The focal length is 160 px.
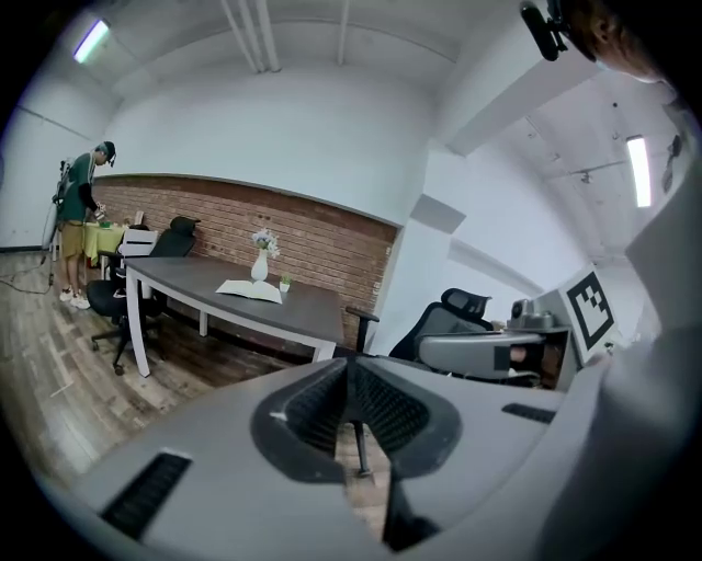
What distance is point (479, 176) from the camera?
122.4 centimetres

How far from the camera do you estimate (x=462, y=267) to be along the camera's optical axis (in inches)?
57.07

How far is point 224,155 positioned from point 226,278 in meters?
1.142

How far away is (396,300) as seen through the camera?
1212 millimetres

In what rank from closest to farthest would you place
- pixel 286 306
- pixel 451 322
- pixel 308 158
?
pixel 286 306 → pixel 451 322 → pixel 308 158

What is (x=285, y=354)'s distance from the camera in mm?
1385

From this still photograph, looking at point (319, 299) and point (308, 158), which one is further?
point (308, 158)

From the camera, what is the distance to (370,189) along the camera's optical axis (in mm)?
1164

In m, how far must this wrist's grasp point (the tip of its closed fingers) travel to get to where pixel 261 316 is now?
0.549

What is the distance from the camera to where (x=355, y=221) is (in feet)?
4.316

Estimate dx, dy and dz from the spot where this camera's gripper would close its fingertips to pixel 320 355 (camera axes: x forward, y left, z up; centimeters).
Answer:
(47.3, 12.4, -23.1)

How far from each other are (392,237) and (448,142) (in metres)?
0.912

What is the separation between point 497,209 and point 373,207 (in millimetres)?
1324

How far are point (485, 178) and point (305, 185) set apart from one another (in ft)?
5.640

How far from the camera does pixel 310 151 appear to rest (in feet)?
3.531

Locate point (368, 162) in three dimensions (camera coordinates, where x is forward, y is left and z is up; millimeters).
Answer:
(1134, -128, 922)

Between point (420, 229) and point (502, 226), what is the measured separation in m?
1.046

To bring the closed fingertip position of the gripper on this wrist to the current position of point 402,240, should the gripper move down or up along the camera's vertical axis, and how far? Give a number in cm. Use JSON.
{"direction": "up", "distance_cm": 35.0}

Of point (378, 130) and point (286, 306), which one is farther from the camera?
point (378, 130)

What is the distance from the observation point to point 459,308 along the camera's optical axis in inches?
35.95

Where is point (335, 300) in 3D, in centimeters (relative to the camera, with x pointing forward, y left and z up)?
(107.7, 10.9, -13.7)

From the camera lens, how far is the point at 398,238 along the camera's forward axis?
126.9cm

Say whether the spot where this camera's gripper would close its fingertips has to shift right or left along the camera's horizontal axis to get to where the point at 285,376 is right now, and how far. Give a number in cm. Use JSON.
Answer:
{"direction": "left", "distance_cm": 4.2}

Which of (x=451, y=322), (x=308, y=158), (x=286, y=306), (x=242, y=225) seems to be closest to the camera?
(x=286, y=306)

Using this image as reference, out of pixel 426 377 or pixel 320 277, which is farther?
pixel 320 277

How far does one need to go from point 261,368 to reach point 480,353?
1.534 m

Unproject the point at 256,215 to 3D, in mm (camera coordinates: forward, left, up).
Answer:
(1217, 797, 542)
